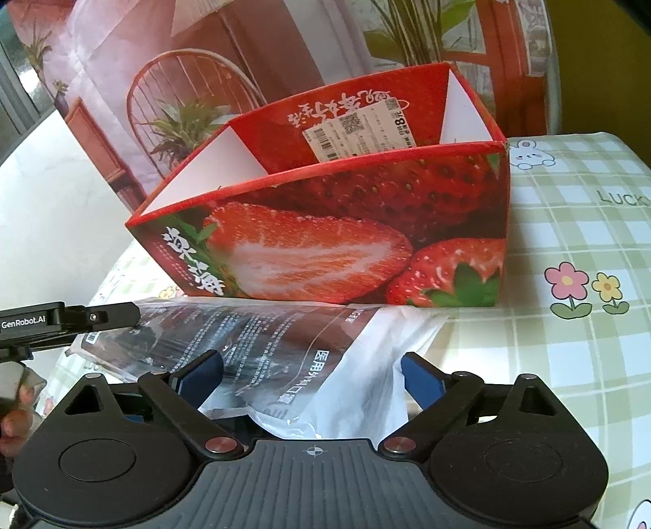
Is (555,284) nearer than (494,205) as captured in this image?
No

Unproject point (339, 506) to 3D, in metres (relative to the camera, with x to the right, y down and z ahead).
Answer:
(0.004, 0.037, 0.041)

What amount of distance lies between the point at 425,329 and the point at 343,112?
272 mm

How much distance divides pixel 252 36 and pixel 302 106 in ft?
0.70

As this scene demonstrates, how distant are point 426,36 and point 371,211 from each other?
39.9 centimetres

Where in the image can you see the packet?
(252,337)

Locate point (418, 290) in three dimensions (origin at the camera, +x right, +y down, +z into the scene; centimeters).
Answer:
(7.5, 0.4, 20.9)

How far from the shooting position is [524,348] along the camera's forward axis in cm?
16.8

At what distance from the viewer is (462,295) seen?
0.652 feet

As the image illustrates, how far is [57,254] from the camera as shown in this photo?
2.855 ft

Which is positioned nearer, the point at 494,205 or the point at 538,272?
the point at 494,205

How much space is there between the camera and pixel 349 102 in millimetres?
313

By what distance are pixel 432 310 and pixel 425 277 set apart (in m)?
0.04

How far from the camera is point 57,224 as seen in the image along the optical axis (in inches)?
33.22

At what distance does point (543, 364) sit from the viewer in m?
0.15

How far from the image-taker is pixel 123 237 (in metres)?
1.06

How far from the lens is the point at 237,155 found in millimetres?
384

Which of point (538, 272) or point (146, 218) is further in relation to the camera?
point (146, 218)
